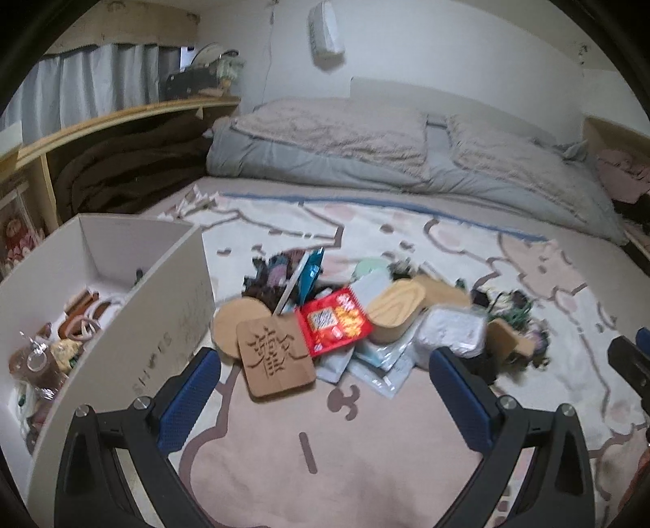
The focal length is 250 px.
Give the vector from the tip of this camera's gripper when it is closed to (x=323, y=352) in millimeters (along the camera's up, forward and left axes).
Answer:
(-34, 95, -1)

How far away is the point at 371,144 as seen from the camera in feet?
2.336

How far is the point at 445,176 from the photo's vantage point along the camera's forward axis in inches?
27.46

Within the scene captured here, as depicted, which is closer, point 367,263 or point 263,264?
point 263,264

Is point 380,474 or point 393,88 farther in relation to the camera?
point 393,88

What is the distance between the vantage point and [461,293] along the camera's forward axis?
0.266m

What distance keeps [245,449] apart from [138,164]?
66.4 centimetres

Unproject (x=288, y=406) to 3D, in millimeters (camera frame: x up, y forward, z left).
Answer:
(-113, 200, 30)

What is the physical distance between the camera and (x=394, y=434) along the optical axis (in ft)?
0.573

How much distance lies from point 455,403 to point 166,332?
0.215m

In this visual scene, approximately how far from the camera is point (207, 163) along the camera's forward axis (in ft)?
2.410

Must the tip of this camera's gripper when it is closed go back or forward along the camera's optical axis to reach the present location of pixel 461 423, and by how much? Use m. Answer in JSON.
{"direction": "back", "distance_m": 0.059}

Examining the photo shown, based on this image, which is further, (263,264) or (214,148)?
(214,148)

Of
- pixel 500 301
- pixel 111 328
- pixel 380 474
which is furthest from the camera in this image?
pixel 500 301

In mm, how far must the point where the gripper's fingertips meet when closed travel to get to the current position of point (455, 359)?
69

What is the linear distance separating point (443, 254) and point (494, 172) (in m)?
0.573

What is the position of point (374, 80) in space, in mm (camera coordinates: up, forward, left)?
(900, 851, -236)

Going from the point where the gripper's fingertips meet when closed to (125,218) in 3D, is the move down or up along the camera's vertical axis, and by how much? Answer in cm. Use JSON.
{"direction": "up", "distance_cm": 10.9}

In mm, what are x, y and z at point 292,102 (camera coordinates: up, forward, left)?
(709, 814, 122)

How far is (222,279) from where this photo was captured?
0.342 metres

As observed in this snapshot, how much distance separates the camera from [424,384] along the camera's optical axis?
21.6 cm

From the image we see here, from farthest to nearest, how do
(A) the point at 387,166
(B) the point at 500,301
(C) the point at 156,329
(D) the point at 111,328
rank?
(A) the point at 387,166
(B) the point at 500,301
(C) the point at 156,329
(D) the point at 111,328

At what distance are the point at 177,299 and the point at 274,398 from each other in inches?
4.91

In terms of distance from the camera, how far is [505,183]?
2.147 feet

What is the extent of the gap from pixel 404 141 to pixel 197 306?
782mm

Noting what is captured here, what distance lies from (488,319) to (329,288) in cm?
18.9

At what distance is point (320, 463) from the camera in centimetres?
15.6
